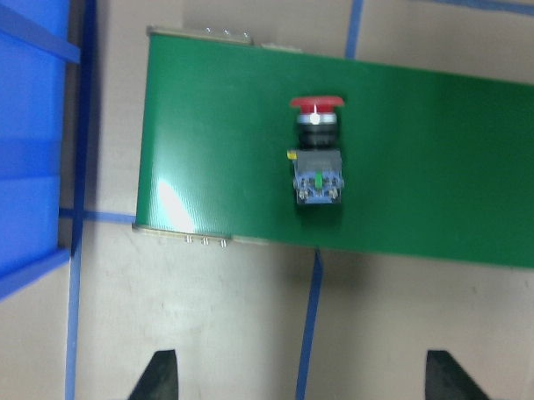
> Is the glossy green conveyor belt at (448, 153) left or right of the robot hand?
Right
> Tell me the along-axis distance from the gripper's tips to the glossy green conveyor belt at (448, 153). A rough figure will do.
About 18 centimeters
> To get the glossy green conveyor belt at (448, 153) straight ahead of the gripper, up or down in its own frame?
Up
